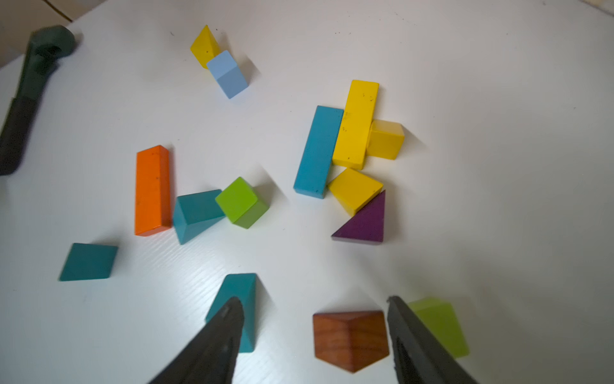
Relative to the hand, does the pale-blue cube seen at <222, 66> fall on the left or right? left
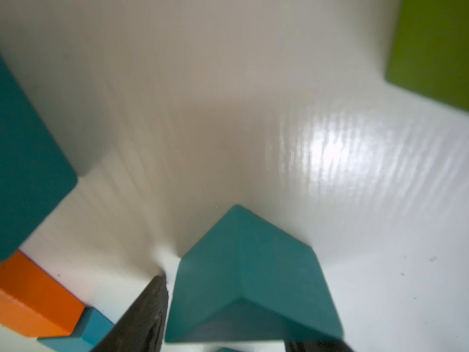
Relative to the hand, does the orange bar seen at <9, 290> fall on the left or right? left
